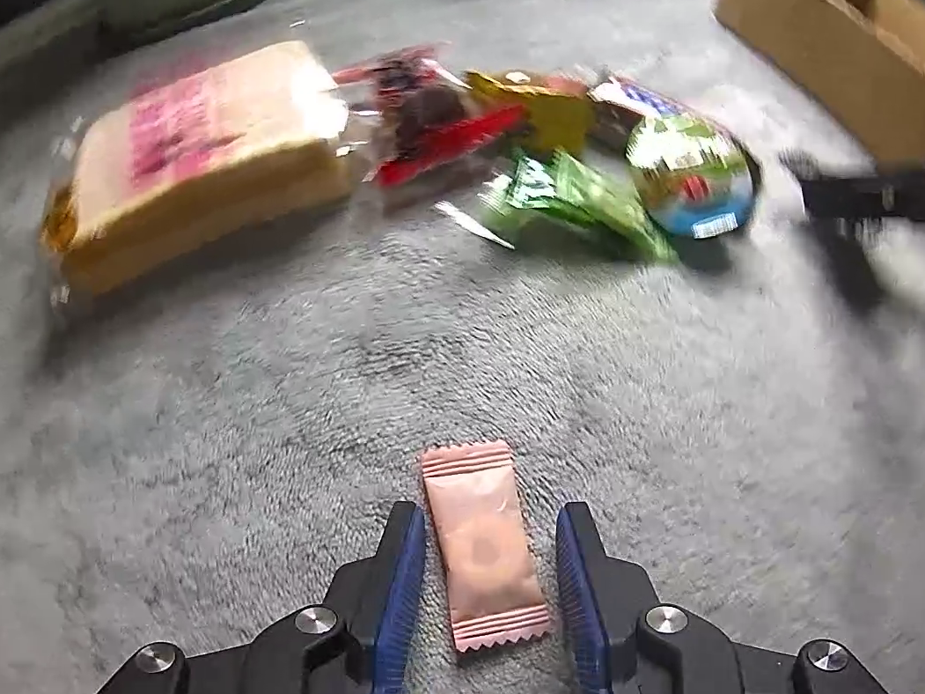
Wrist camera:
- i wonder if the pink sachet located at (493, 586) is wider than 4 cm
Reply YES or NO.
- NO
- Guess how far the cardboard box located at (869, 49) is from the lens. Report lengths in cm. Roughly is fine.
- 17 cm
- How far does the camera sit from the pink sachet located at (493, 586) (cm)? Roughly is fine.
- 12 cm
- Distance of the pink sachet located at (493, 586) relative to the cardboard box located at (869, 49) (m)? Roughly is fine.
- 0.28 m
